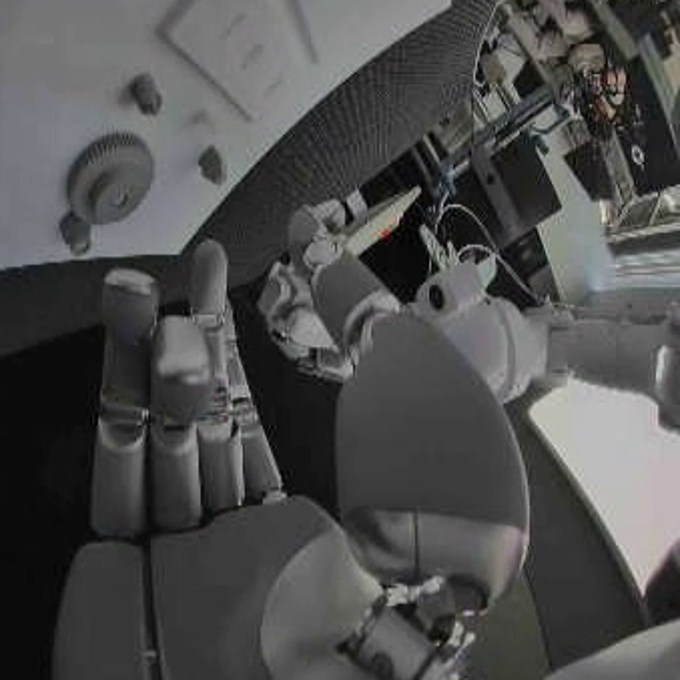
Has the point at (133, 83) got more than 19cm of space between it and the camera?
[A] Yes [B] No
B
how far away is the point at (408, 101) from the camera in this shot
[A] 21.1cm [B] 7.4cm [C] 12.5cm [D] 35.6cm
D
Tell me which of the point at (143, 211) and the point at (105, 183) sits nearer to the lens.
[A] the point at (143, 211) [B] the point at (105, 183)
B
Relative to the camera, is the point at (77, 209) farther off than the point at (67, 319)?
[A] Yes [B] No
B
